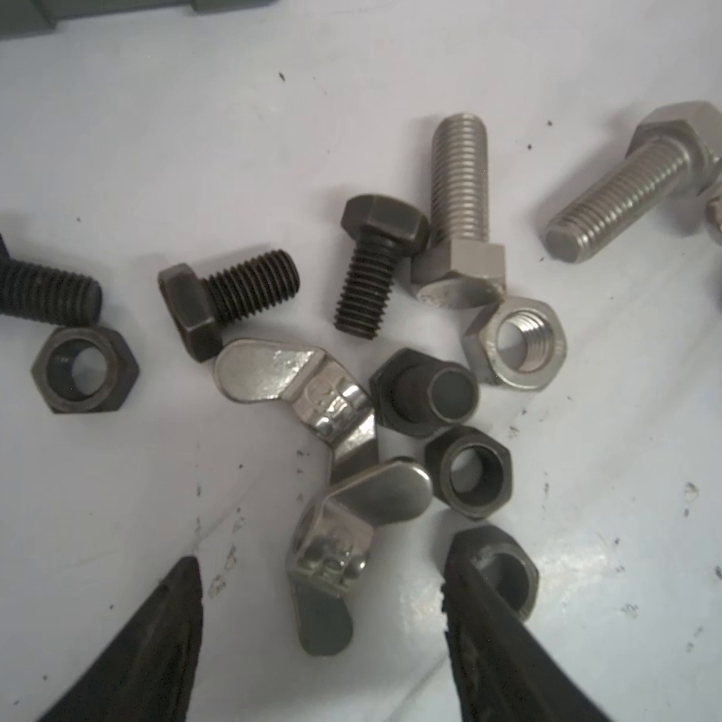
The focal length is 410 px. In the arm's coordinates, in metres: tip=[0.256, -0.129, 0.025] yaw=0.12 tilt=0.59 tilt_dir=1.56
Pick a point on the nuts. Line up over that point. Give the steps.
Nuts: pixel (516, 343)
Where the gripper would land: (320, 579)
Offset right in the picture: about 0.061 m
Offset up in the picture: about 0.056 m
Picture right, in the arm's axes = (cos(yaw), sin(yaw)) = (cos(0.12), sin(0.12)) = (0.993, 0.120)
Picture up, in the arm's axes = (-sin(yaw), cos(yaw)) = (-0.120, 0.993)
Move = offset right * picture right + offset up * picture up = 0.061 * (0.993, 0.120) + 0.056 * (-0.120, 0.993) = (0.054, 0.063) m
Goal = tip + move = (0.256, -0.129) + (0.054, 0.063) = (0.310, -0.066) m
Length of the move = sqrt(0.054^2 + 0.063^2) = 0.083 m
Lined up before moving (within 0.02 m)? 0.083 >= 0.02, so no
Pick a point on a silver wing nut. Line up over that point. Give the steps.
Silver wing nut: pixel (334, 543)
Where the gripper would land: (320, 579)
Offset right in the picture: about 0.003 m
Offset up in the picture: about 0.009 m
Picture right, in the arm's axes = (cos(yaw), sin(yaw)) = (cos(0.12), sin(0.12)) = (0.993, 0.120)
Picture up, in the arm's axes = (-sin(yaw), cos(yaw)) = (-0.120, 0.993)
Move = offset right * picture right + offset up * picture up = 0.003 * (0.993, 0.120) + 0.009 * (-0.120, 0.993) = (0.002, 0.009) m
Goal = tip + move = (0.256, -0.129) + (0.002, 0.009) = (0.258, -0.120) m
Length of the move = sqrt(0.002^2 + 0.009^2) = 0.009 m
Lined up before moving (within 0.02 m)? 0.009 < 0.02, so yes
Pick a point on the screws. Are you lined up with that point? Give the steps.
Screws: pixel (3, 281)
Where the gripper would land: (320, 579)
Offset right in the picture: about -0.076 m
Offset up in the picture: about 0.068 m
Picture right, in the arm's axes = (cos(yaw), sin(yaw)) = (cos(0.12), sin(0.12)) = (0.993, 0.120)
Picture up, in the arm's axes = (-sin(yaw), cos(yaw)) = (-0.120, 0.993)
Move = offset right * picture right + offset up * picture up = -0.076 * (0.993, 0.120) + 0.068 * (-0.120, 0.993) = (-0.084, 0.058) m
Goal = tip + move = (0.256, -0.129) + (-0.084, 0.058) = (0.172, -0.071) m
Length of the move = sqrt((-0.084)^2 + 0.058^2) = 0.102 m
Lined up (within 0.02 m)? 0.102 >= 0.02, so no
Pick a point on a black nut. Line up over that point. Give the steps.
Black nut: pixel (510, 563)
Where the gripper would land: (320, 579)
Offset right in the picture: about 0.050 m
Offset up in the picture: about 0.000 m
Picture right, in the arm's axes = (cos(yaw), sin(yaw)) = (cos(0.12), sin(0.12)) = (0.993, 0.120)
Picture up, in the arm's axes = (-sin(yaw), cos(yaw)) = (-0.120, 0.993)
Move = offset right * picture right + offset up * picture up = 0.050 * (0.993, 0.120) + 0.000 * (-0.120, 0.993) = (0.050, 0.006) m
Goal = tip + move = (0.256, -0.129) + (0.050, 0.006) = (0.306, -0.123) m
Length of the move = sqrt(0.050^2 + 0.006^2) = 0.050 m
Lined up before moving (within 0.02 m)? 0.050 >= 0.02, so no
